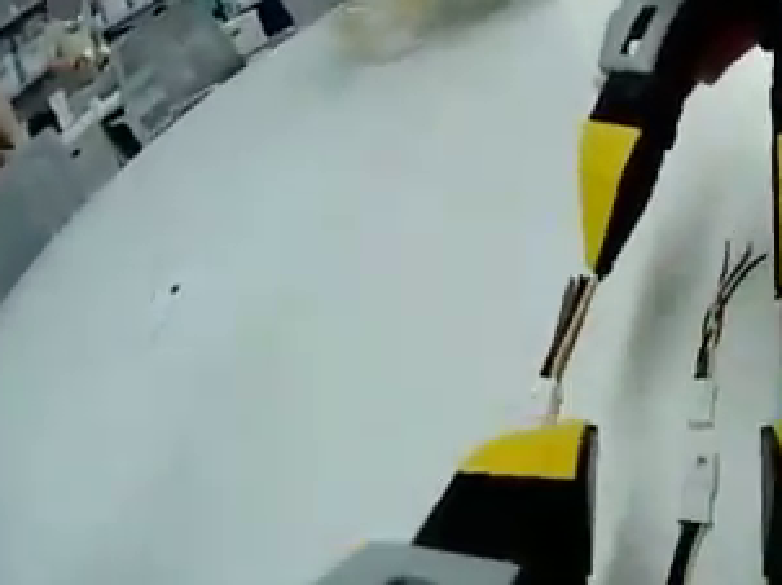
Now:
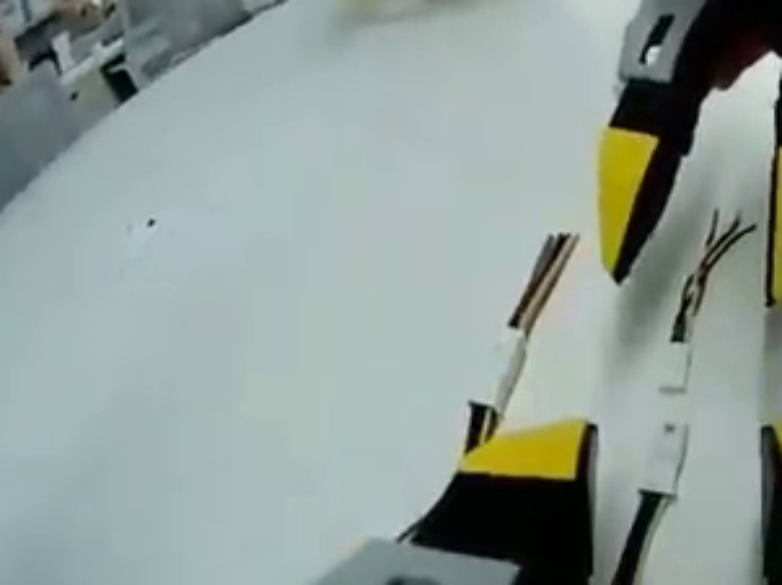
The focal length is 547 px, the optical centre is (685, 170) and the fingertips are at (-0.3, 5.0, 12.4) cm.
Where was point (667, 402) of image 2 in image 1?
[696, 435]
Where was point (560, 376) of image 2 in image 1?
[584, 407]
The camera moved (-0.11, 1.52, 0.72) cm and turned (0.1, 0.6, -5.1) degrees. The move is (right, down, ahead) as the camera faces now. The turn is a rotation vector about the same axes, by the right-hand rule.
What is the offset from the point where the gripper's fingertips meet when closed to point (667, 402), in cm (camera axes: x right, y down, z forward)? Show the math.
Same point in image 1: (696, 435)
Lens distortion: too large to triangulate
Estimated depth ≈ 16.9 cm
Right of the camera ≈ -0.6 cm
Down from the camera ≈ 7.6 cm
Offset = (right, down, depth) - fingertips = (-0.6, 7.6, 16.9) - (-0.3, 5.0, 12.4) = (-0.3, 2.6, 4.5) cm
If I closed now, would that point be between the fingertips? no
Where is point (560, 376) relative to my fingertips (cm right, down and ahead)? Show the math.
Same point in image 1: (584, 407)
Lens distortion: too large to triangulate
Estimated depth ≈ 17.9 cm
Right of the camera ≈ -4.4 cm
Down from the camera ≈ 7.2 cm
Offset = (right, down, depth) - fingertips = (-4.4, 7.2, 17.9) - (-0.3, 5.0, 12.4) = (-4.1, 2.2, 5.5) cm
If I closed now, would that point be between the fingertips? no
